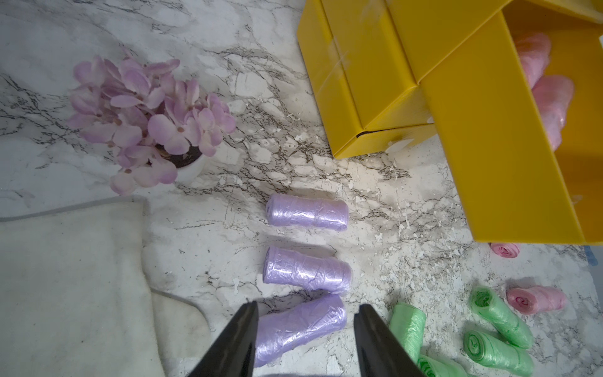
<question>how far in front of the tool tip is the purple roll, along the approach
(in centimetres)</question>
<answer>7.3 cm along the approach axis.</answer>
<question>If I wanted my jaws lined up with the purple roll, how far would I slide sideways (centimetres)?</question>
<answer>0.4 cm to the left, more or less.</answer>
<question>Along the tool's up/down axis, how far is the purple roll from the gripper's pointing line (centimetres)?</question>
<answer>I'd say 12.4 cm down.</answer>
